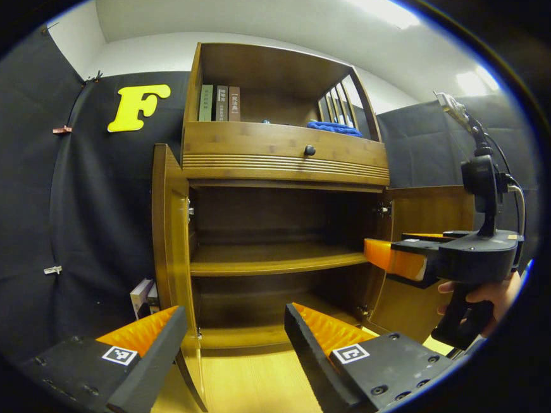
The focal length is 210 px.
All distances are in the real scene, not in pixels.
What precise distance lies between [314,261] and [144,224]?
66.1 centimetres

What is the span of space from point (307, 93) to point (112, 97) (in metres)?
0.949

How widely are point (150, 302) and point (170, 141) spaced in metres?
0.714

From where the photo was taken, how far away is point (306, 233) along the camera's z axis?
829 mm

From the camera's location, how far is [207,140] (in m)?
0.389

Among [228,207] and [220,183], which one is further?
[228,207]

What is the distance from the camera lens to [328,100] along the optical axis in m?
0.810

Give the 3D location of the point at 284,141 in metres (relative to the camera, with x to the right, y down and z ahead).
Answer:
(0.026, -0.164, 0.437)

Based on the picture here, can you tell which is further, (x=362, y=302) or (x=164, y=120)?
(x=164, y=120)

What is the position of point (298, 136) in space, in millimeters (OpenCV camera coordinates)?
(61, -185, 449)

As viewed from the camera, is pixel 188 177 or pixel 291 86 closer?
pixel 188 177

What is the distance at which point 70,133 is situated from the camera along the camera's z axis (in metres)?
0.502

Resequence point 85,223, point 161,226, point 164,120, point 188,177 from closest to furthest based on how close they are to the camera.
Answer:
point 161,226
point 188,177
point 85,223
point 164,120

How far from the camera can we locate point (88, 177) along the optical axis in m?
0.569

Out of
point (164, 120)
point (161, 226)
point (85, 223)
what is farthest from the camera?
point (164, 120)

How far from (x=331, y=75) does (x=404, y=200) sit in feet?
2.056

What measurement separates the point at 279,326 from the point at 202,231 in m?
0.471

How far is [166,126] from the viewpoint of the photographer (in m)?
0.735

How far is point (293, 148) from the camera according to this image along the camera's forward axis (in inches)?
17.36

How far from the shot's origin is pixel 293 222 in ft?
2.657

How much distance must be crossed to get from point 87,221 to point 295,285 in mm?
975

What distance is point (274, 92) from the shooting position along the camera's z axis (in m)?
0.804

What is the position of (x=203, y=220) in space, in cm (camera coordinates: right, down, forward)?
(-25.8, 5.7, 69.2)
